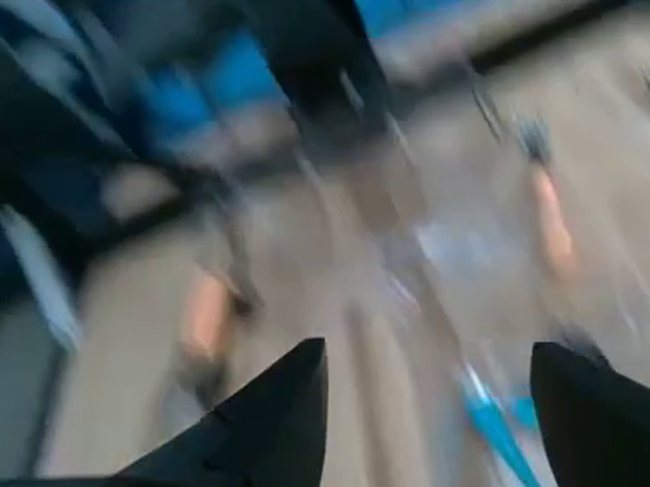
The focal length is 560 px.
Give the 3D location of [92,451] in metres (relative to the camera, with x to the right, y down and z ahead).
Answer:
(-0.208, 0.188, 0.523)

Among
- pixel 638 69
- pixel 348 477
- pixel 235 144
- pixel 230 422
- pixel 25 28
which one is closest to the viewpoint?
pixel 230 422

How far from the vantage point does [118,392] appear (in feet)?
1.837

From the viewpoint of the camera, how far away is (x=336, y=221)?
22.72 inches

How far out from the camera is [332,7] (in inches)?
23.18

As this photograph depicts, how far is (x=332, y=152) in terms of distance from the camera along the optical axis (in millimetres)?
650

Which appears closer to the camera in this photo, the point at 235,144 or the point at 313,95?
the point at 313,95

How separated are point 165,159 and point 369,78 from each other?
0.794ft

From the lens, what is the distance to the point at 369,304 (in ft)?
1.582

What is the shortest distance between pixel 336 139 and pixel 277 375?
0.572m

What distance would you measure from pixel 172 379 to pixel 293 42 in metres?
0.345

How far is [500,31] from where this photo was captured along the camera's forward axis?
2.124 ft

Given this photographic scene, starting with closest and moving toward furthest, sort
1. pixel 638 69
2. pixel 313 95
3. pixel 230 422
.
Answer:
pixel 230 422 < pixel 638 69 < pixel 313 95

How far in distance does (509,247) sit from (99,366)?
431 millimetres

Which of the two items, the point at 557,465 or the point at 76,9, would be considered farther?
the point at 76,9

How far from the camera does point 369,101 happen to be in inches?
24.58

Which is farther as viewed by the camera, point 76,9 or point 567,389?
point 76,9

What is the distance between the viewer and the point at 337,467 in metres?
0.394

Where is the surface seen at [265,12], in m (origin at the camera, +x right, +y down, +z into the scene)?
(-0.057, -0.229, 0.574)

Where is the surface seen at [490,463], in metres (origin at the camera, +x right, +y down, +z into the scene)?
(0.106, 0.141, 0.343)

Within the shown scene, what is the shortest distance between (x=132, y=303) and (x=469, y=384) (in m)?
0.412

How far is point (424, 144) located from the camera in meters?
0.591

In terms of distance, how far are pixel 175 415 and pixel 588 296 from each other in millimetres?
356
